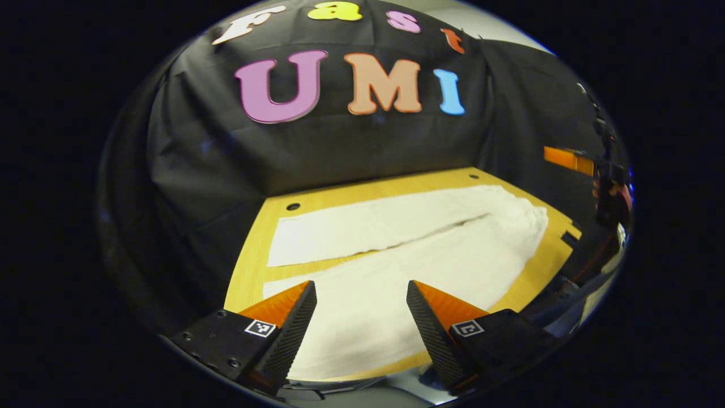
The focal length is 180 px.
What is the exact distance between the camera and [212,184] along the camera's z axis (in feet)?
1.553

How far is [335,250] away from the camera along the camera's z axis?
1.178 ft

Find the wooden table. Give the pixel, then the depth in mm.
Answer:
(249, 266), 306 mm

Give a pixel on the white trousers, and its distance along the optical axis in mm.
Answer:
(408, 255), 330 mm

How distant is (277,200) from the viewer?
587mm

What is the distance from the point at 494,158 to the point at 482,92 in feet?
1.313

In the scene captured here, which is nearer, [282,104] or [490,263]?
[490,263]

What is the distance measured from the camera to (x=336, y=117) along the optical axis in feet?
1.697

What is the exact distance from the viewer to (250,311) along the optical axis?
0.264 feet

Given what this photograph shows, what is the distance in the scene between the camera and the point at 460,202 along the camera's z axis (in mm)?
499

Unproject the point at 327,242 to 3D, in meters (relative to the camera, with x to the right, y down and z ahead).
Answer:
(-0.077, 0.086, 0.384)

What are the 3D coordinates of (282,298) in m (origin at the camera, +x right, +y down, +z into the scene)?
(-0.058, 0.075, 0.108)

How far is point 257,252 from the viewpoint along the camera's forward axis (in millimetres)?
348

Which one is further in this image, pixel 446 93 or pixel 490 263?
pixel 446 93

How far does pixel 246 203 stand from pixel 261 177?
5.00 inches

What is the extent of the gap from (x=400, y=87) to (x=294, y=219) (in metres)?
0.616

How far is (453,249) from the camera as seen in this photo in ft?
1.072

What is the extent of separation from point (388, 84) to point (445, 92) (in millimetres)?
258

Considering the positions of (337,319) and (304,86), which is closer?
(337,319)
